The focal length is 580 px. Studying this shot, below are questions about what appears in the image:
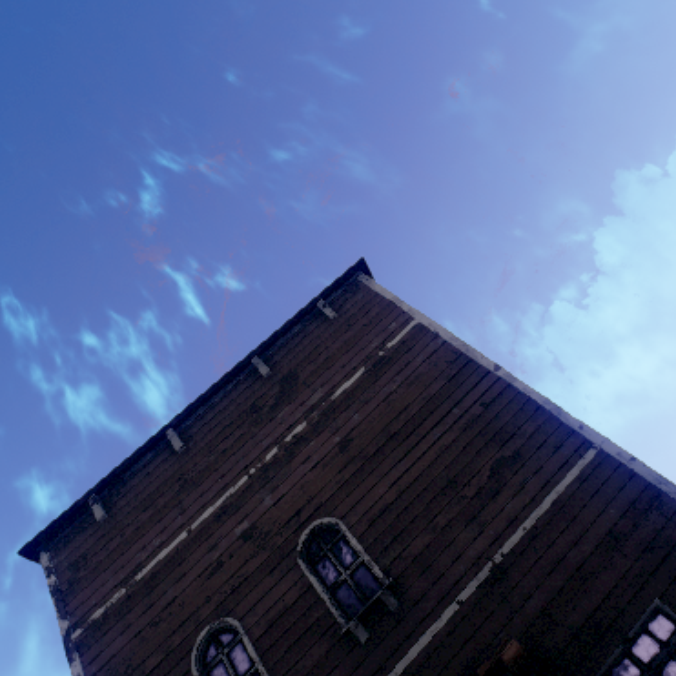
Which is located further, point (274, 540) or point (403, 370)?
point (403, 370)

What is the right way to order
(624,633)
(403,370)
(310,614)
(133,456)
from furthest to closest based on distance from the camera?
1. (133,456)
2. (403,370)
3. (310,614)
4. (624,633)

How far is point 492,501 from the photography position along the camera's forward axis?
869 centimetres

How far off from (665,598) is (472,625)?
2.36 m

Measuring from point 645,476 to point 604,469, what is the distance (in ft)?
1.75

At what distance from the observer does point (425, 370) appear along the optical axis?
10505 millimetres

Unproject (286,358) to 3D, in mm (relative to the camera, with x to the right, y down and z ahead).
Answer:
(-1016, 414, 11974)

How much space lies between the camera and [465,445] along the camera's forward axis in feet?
30.7

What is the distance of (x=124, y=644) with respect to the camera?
379 inches

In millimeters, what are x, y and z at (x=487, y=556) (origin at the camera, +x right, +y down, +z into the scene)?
(2066, 2996, 8288)

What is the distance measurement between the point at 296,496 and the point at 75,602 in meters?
4.11

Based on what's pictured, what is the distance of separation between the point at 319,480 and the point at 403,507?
61.6 inches

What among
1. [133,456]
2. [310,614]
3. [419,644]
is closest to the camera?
[419,644]

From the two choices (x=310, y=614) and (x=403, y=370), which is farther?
(x=403, y=370)

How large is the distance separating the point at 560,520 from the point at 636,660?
67.9 inches

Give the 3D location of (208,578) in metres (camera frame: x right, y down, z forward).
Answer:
(-2.02, 3.78, 9.76)

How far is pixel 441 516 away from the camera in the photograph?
8860 mm

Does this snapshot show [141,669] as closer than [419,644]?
No

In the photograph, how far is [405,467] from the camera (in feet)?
31.3

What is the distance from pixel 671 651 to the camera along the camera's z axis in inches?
273

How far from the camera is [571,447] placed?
28.5 ft

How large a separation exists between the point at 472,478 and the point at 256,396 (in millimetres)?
4613

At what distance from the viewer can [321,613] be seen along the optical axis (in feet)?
28.6
